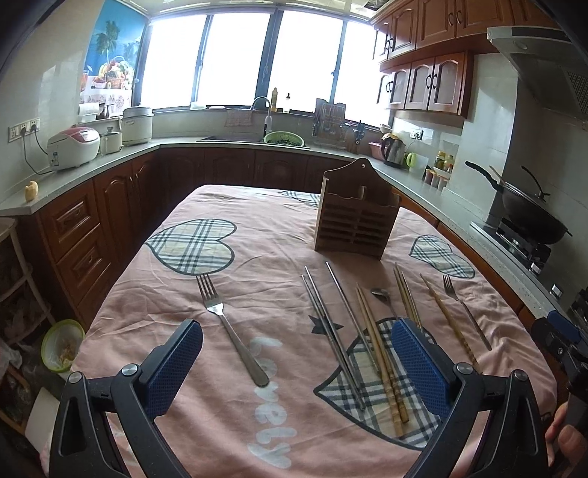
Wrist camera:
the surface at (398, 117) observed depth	2.01 meters
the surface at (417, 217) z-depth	0.77 meters
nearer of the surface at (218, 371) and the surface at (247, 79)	The surface at (218, 371)
